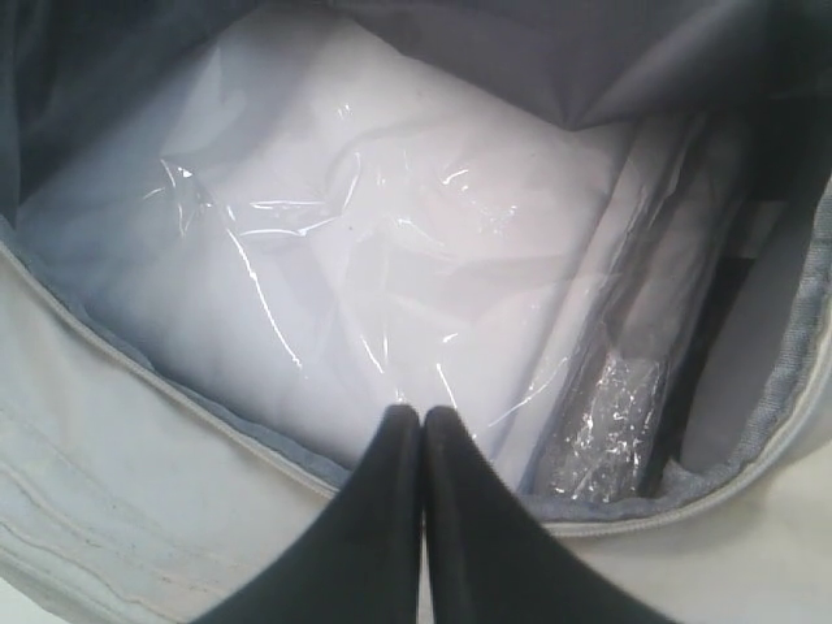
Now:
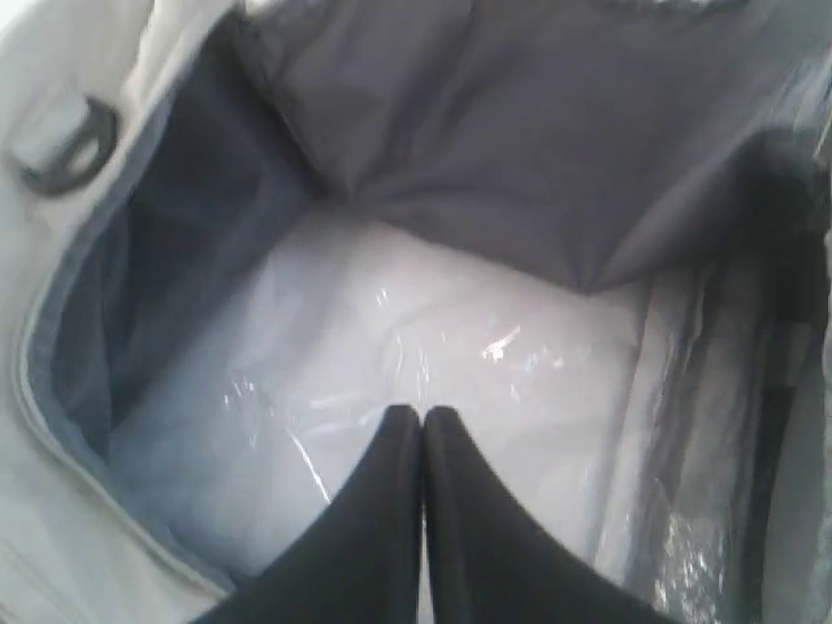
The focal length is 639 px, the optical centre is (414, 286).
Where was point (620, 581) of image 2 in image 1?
[550, 411]
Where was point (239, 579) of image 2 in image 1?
[156, 368]
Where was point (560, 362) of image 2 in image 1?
[527, 198]
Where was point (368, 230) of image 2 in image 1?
[338, 30]
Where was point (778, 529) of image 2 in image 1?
[712, 382]
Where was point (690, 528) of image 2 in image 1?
[628, 369]
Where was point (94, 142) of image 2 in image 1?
out of view
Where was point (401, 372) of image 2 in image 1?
[355, 188]
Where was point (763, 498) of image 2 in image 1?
[701, 356]
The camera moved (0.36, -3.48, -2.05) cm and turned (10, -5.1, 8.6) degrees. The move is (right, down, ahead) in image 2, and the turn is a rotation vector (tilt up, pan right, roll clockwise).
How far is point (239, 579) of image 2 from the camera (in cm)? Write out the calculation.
Match in image 1: (156, 368)
Lens distortion: small
With the camera's turn undone = (156, 368) rotated by (-10, 5.1, -8.6) degrees = (234, 515)
Shift in y = 515 - 579 = -64 px
Pixels from centre = 515 - 286 = 229 px
Depth = (focal length * move down - pixels from centre * move ahead) / shift = (639 * (-3.48) - 229 * (-2.05)) / (-64) = (-2223.72 - (-469.45)) / (-64) = -1754.27 / (-64) = 27.4 cm
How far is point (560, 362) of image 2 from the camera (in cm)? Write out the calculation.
Match in image 1: (527, 198)
Lens distortion: small
With the camera's turn undone = (527, 198) rotated by (-10, 5.1, -8.6) degrees = (579, 289)
Shift in y = 289 - 362 = -73 px
Pixels from centre = 289 - 286 = 3 px
Depth = (focal length * move down - pixels from centre * move ahead) / shift = (639 * (-3.48) - 3 * (-2.05)) / (-73) = (-2223.72 - (-6.15)) / (-73) = -2217.57 / (-73) = 30.4 cm
